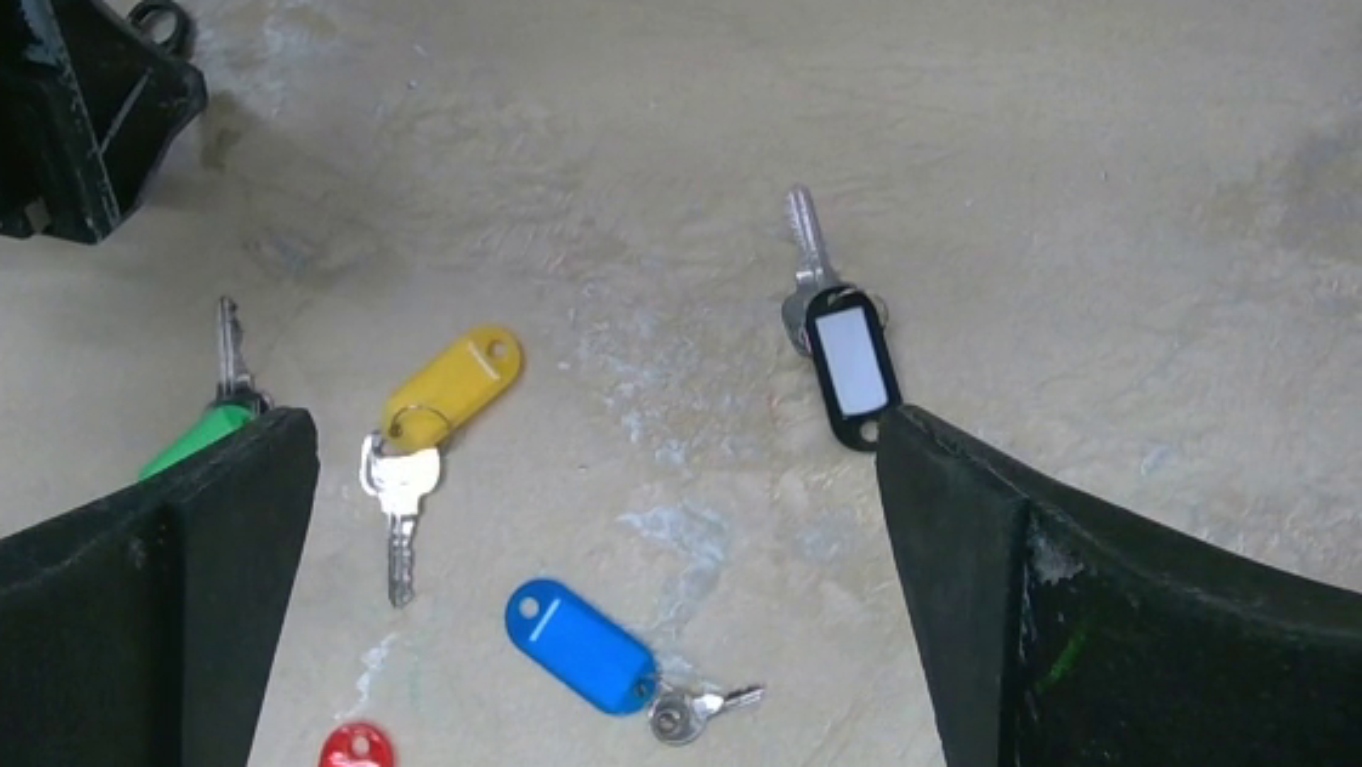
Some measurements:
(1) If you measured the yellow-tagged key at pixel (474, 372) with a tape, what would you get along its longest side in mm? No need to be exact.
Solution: 50 mm
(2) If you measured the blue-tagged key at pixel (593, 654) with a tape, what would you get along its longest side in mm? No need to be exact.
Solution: 49 mm
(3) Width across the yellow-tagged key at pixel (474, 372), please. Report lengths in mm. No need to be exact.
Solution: 22 mm
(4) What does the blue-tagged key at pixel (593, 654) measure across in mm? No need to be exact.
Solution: 22 mm
